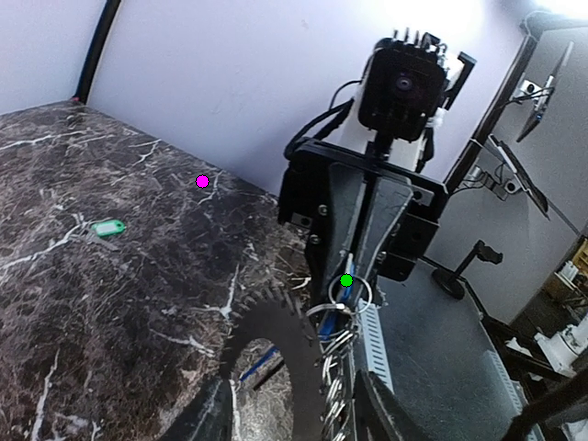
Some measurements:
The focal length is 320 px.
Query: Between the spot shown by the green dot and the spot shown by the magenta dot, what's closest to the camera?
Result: the spot shown by the green dot
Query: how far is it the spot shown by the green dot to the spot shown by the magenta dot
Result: approx. 53.8 centimeters
